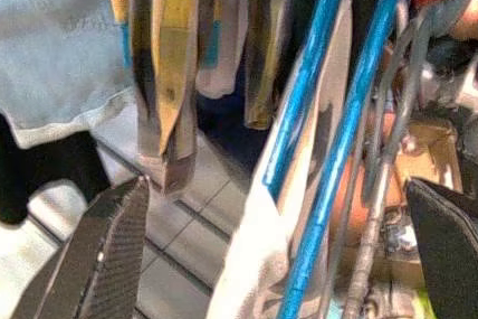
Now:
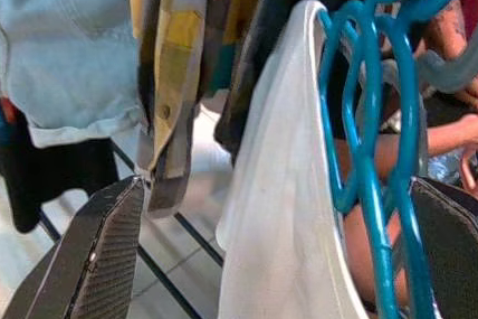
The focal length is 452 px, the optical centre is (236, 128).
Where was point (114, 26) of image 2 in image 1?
[87, 14]
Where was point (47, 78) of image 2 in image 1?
[25, 76]
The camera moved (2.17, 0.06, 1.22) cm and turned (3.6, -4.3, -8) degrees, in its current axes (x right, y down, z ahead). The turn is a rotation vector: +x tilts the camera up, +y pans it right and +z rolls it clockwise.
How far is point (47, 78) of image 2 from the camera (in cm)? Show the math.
Same point in image 1: (25, 76)
Lens distortion: small
Without the rotation = (25, 76) rotated by (-3.6, 4.3, 8) degrees = (73, 80)
Shift in x = 73 - 47 = 26 px
Pixels from centre = 73 - 236 = -163 px
Depth = (focal length * move right - pixels from centre * move ahead) / shift = (452 * 2.17 - (-163) * 1.22) / 26 = (980.84 - (-198.86)) / 26 = 1179.7 / 26 = 45.4 cm
